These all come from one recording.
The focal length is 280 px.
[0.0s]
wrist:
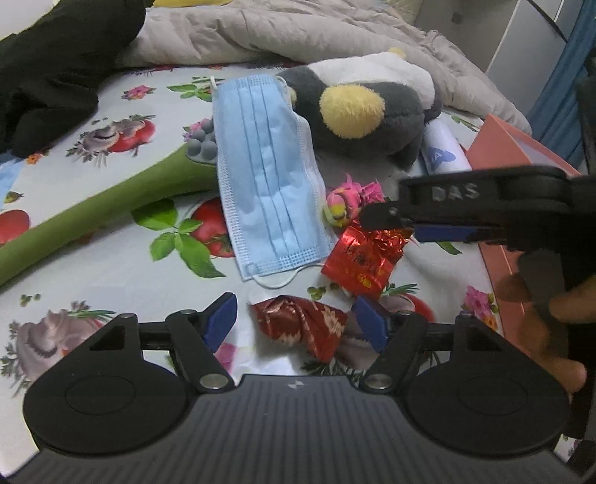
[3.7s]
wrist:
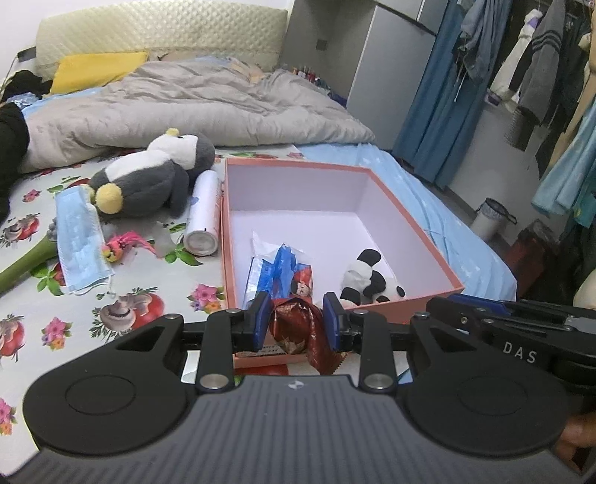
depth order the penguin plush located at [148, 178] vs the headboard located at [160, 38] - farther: the headboard
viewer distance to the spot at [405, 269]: 48.6 centimeters
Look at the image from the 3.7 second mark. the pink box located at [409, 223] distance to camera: 47.4 centimeters
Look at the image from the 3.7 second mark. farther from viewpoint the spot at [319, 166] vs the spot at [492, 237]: the spot at [492, 237]
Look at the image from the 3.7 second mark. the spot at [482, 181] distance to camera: 198.9 centimeters
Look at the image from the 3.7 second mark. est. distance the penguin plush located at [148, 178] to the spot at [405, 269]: 48.9 centimeters
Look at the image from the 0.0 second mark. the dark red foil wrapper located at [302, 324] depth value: 16.9 centimeters
